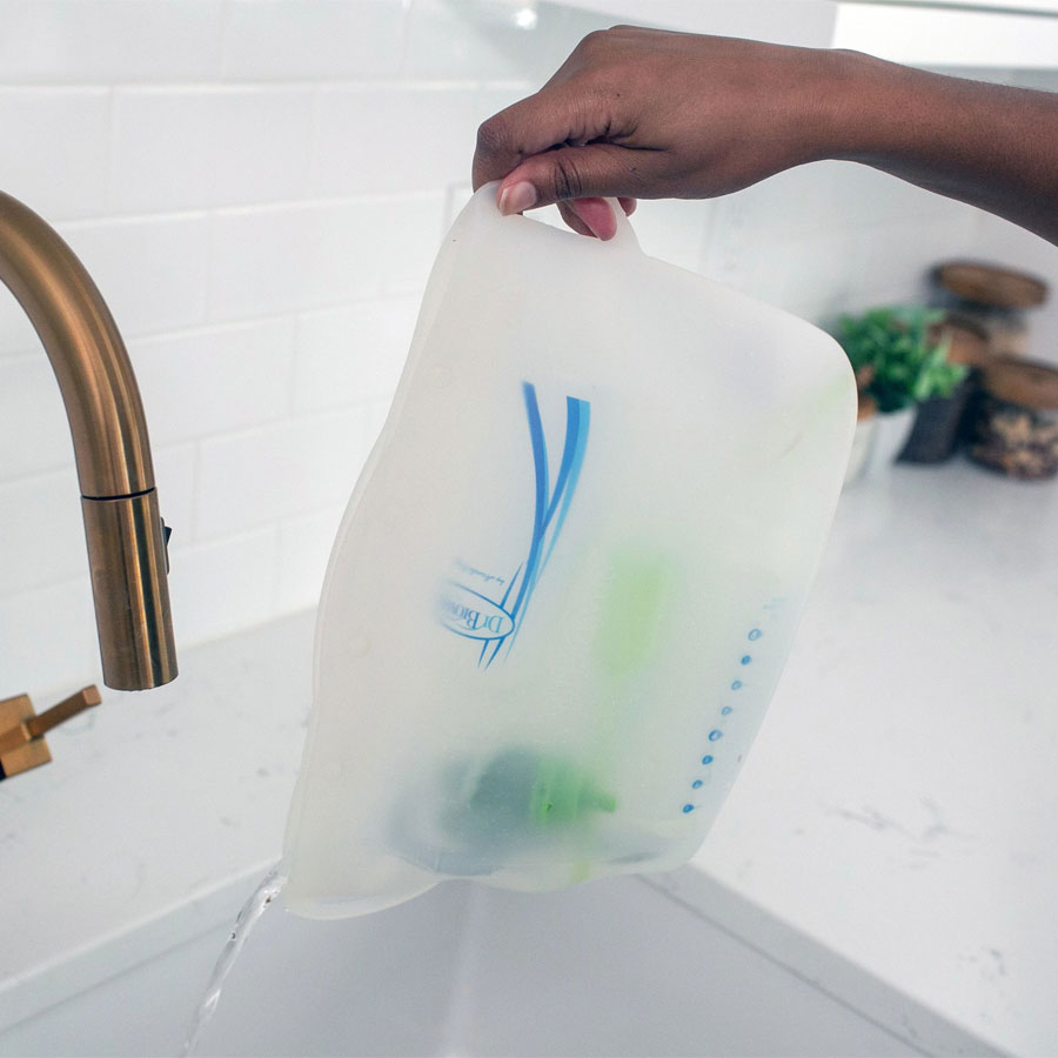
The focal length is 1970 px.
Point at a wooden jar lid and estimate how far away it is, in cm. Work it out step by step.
Location: (991, 285)
Edges: (937, 274), (1046, 296)
Size in the image = sqrt((1046 - 937)**2 + (296 - 274)**2) = 111 px
Physical size ~ 9.5 cm
Distance from the camera = focal length * physical size / size in the image = 1970 * 9.5 / 111 = 168.6 cm
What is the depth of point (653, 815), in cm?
90.6
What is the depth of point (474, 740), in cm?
87.2
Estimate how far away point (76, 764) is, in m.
1.060
